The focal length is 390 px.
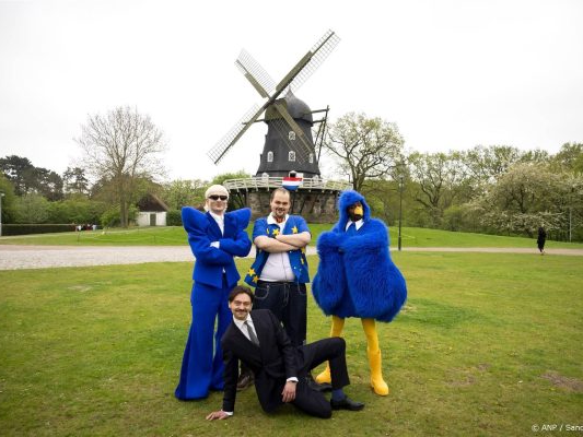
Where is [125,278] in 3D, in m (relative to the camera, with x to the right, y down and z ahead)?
(-4.95, 1.77, 11.73)

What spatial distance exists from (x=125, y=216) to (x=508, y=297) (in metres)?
40.0

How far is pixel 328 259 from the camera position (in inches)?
166

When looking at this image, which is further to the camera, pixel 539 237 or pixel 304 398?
pixel 539 237

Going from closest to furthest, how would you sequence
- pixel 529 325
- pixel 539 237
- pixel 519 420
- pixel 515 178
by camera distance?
pixel 519 420 < pixel 529 325 < pixel 539 237 < pixel 515 178

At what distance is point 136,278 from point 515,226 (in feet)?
136

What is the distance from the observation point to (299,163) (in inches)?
1290

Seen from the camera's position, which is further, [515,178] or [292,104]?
[515,178]

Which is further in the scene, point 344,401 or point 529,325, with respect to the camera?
point 529,325

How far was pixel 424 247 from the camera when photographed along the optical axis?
1079 inches

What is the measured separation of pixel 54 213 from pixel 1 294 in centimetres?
5060

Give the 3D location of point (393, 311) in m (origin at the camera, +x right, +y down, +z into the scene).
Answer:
(1.08, 0.99, 4.11)

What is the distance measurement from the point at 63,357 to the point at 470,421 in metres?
4.94

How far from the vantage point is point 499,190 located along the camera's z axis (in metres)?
42.7

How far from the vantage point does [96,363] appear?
16.5ft

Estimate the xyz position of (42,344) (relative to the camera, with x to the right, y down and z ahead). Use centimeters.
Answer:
(-361, 183, 574)

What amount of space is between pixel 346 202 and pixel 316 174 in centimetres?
3041

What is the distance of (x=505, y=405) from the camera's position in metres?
3.87

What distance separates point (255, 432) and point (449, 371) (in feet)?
8.60

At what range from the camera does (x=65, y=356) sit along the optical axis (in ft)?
17.3

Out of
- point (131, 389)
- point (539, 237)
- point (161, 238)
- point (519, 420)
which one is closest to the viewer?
point (519, 420)

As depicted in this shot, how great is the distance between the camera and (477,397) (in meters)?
4.06

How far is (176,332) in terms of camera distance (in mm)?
6346
